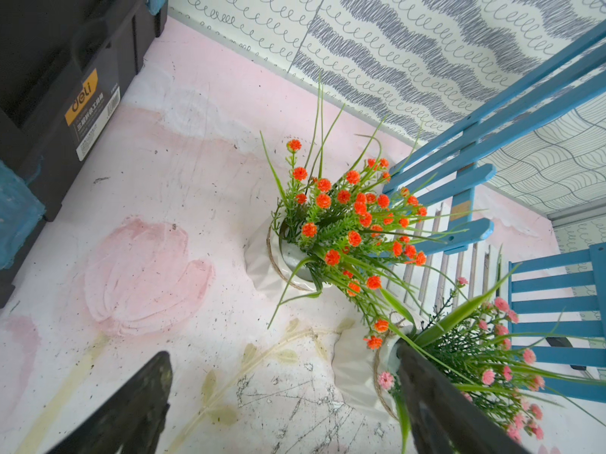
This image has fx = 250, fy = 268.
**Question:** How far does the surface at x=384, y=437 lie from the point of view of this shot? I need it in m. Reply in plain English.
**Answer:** The photo places the surface at x=384, y=437 at a depth of 0.304 m.

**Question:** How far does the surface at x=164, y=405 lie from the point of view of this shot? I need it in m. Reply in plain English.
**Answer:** The photo places the surface at x=164, y=405 at a depth of 0.088 m.

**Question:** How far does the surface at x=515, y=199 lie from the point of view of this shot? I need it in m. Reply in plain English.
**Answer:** The photo places the surface at x=515, y=199 at a depth of 0.687 m.

